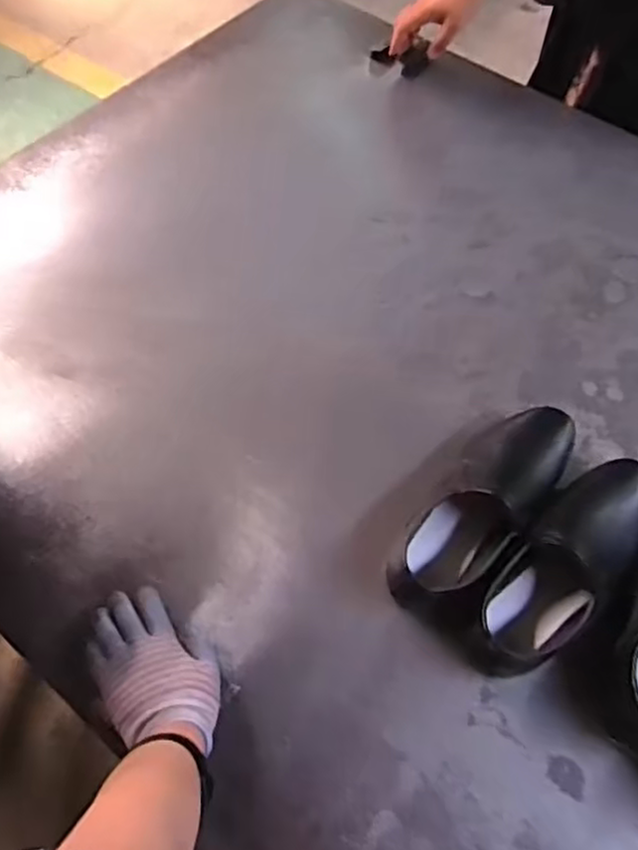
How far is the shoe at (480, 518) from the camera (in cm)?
72.3
